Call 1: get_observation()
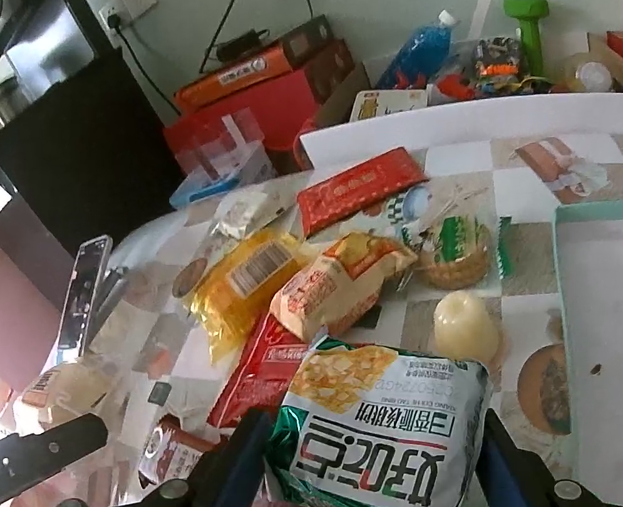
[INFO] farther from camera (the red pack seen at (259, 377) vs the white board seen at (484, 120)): The white board.
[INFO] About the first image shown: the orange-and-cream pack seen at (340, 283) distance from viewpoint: 22.9 centimeters.
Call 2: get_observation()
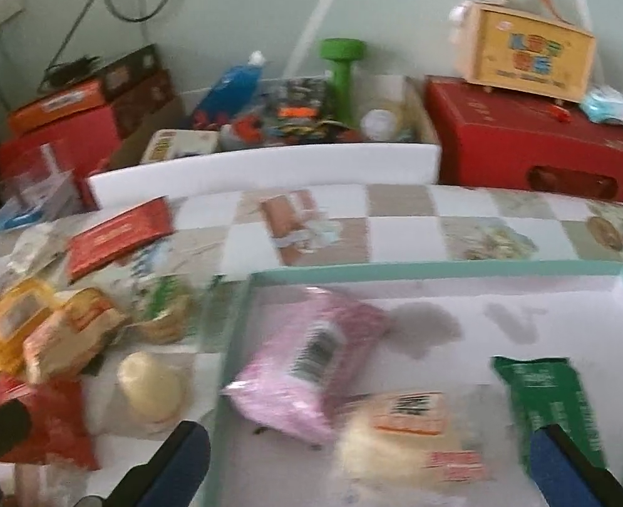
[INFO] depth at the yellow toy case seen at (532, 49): 44.4 centimeters.
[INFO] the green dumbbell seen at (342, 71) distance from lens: 56.1 centimeters.
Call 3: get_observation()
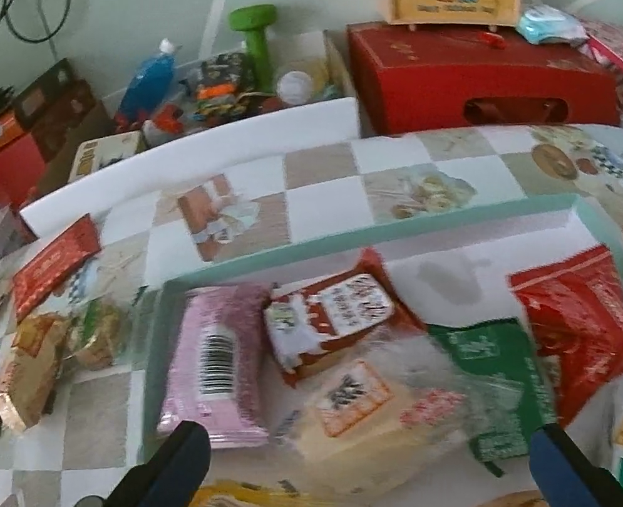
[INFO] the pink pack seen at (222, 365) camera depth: 17.4 centimeters.
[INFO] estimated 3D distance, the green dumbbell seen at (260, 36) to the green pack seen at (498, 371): 54.8 centimeters.
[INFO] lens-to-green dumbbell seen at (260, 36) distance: 51.2 centimeters.
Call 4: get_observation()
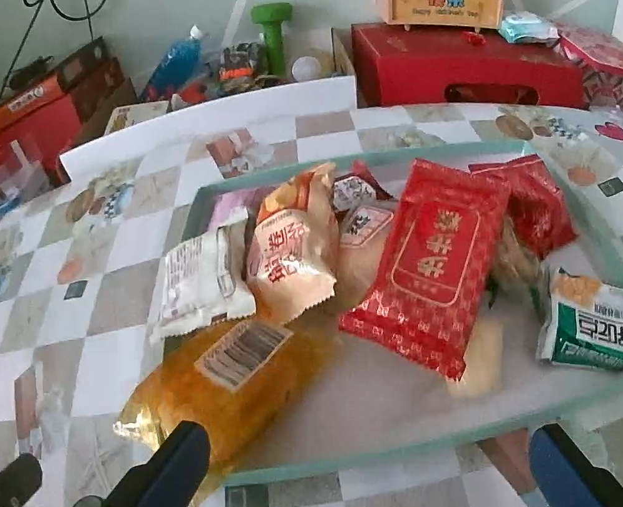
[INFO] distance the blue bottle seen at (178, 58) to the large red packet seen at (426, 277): 61.3 centimeters.
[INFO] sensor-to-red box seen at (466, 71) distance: 45.5 centimeters.
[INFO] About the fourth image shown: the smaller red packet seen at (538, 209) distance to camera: 21.6 centimeters.
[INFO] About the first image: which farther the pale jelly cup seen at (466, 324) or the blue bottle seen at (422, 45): The blue bottle.
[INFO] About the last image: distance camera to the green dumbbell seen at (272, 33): 59.4 centimeters.
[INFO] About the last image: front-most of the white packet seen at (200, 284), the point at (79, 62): The white packet seen at (200, 284).
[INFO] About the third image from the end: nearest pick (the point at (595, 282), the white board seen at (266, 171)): The point at (595, 282).
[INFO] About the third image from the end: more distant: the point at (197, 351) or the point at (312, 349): The point at (197, 351).
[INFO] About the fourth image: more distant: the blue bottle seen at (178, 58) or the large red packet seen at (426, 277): The blue bottle.
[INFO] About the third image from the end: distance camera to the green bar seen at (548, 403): 15.8 centimeters.
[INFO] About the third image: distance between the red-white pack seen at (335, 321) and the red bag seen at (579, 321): 11.9 centimeters.
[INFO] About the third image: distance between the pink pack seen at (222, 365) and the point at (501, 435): 13.0 centimeters.
